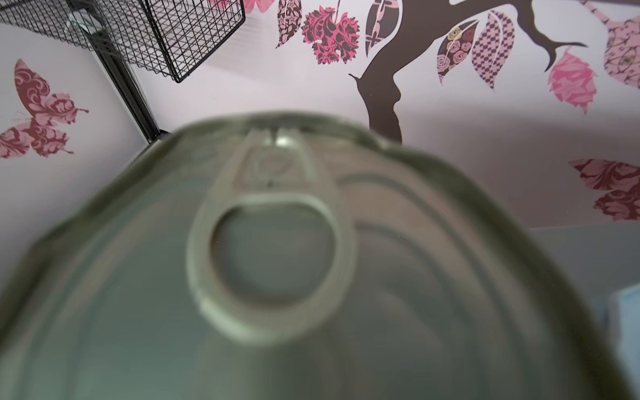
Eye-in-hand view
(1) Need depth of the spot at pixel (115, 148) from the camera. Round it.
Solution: 61 centimetres.
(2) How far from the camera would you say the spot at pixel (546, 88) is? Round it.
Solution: 35 centimetres.
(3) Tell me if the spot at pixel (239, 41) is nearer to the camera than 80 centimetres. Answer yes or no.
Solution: Yes.
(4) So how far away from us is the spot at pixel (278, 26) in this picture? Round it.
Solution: 38 centimetres.
